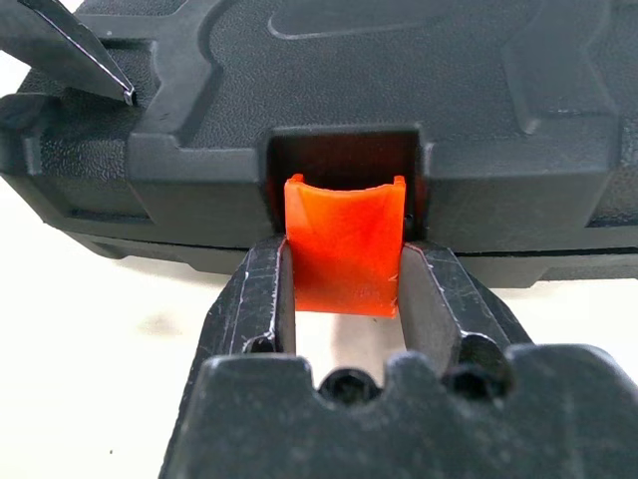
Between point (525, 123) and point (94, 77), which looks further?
point (94, 77)

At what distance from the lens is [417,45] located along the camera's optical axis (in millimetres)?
101

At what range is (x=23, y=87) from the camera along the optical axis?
12.3cm

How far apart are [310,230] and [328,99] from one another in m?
0.032

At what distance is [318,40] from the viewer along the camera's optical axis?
0.108 metres

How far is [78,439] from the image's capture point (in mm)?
112

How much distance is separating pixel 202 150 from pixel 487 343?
7.2 centimetres

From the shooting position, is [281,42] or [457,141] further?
[281,42]

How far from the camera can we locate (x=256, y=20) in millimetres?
117

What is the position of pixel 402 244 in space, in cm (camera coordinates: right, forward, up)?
(2.1, 9.7, -0.2)

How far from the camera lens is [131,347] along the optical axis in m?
0.127

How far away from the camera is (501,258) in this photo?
9.8 cm

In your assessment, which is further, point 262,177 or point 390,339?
point 390,339

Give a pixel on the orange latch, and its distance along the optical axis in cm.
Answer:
(346,243), 9.7 cm

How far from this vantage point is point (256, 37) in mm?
113

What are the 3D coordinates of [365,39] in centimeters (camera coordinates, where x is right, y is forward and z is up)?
(1.3, 10.5, 5.3)

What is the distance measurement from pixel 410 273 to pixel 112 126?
86 millimetres

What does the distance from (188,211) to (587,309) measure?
119mm
